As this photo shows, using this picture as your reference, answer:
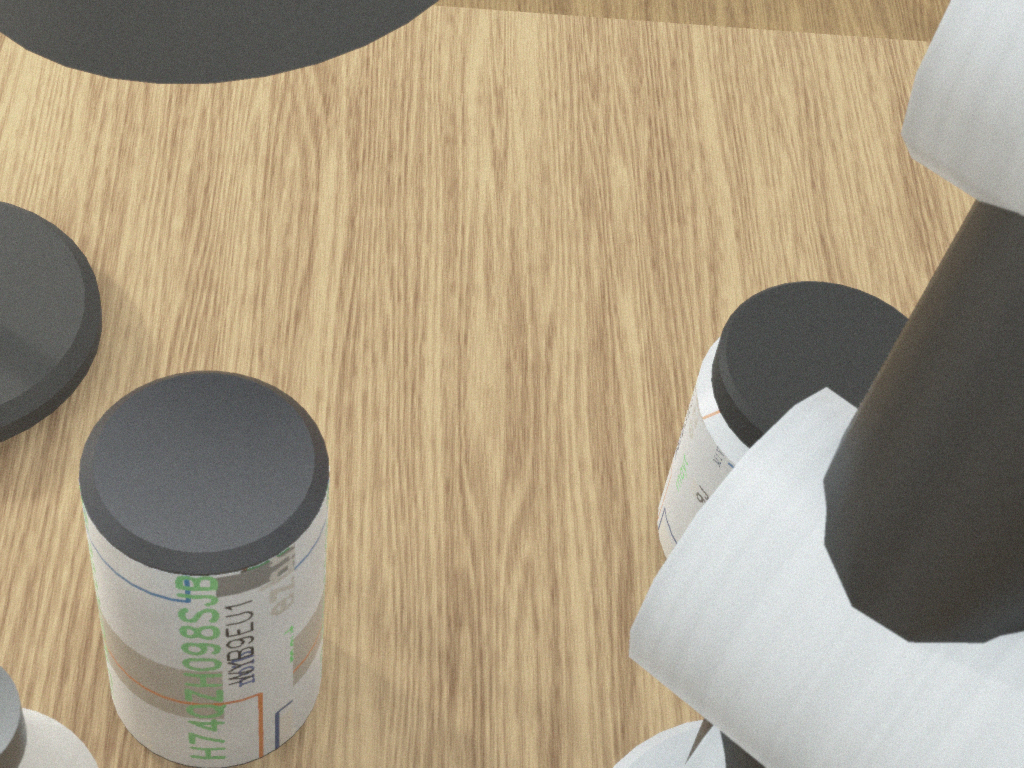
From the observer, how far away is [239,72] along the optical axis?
430 mm

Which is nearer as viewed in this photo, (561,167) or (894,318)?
(894,318)

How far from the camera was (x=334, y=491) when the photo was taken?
0.621m

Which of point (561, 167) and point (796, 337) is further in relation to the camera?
point (561, 167)

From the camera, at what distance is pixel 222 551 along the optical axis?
18.11 inches

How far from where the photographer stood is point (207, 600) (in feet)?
1.543

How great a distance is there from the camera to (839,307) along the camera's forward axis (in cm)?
56.2

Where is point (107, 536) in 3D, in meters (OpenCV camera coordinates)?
(-0.104, 0.039, 0.463)

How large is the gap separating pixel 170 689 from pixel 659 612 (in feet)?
0.590

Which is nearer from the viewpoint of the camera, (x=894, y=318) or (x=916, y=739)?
(x=916, y=739)

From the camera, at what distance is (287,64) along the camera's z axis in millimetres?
431

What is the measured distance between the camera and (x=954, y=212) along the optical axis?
28.92 inches

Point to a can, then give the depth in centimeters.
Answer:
(209, 563), 46.0 centimeters

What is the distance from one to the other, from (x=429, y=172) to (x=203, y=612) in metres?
0.287

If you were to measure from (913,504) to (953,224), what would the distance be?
39.9 centimetres

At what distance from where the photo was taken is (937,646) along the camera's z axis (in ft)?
1.199

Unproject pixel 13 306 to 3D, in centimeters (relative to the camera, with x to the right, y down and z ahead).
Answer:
(-17.5, -2.7, 63.2)

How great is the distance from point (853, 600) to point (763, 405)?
0.169 meters
